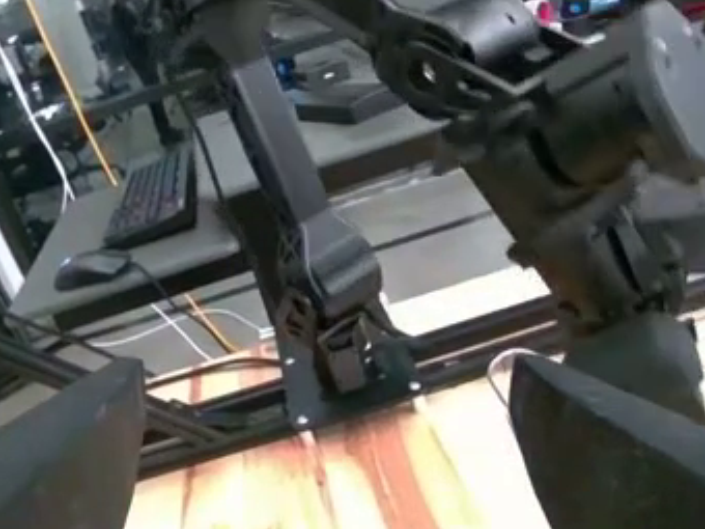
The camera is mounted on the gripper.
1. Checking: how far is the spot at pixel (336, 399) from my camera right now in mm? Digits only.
622
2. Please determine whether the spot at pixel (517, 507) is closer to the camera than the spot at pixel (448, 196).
yes
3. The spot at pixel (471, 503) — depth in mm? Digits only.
502
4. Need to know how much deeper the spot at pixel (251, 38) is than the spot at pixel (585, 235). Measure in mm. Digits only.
158
